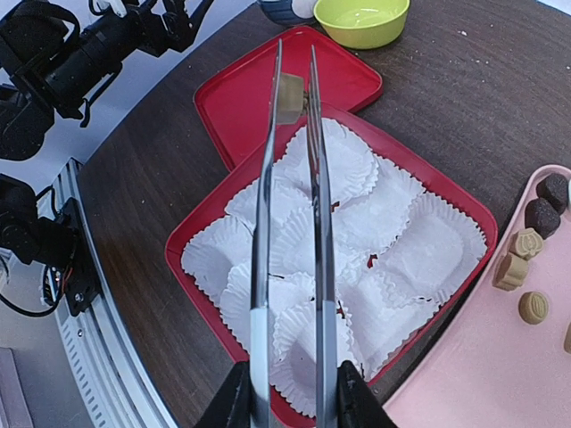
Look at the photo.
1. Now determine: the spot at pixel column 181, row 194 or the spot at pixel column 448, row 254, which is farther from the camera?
The spot at pixel column 181, row 194 is the more distant one.
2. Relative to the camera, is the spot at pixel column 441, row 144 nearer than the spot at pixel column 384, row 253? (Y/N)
N
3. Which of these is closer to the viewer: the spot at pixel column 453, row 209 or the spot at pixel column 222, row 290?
The spot at pixel column 453, row 209.
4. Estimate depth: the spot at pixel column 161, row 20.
About 24.5 centimetres.
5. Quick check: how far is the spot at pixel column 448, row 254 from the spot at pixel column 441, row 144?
Estimated: 10.4 centimetres.
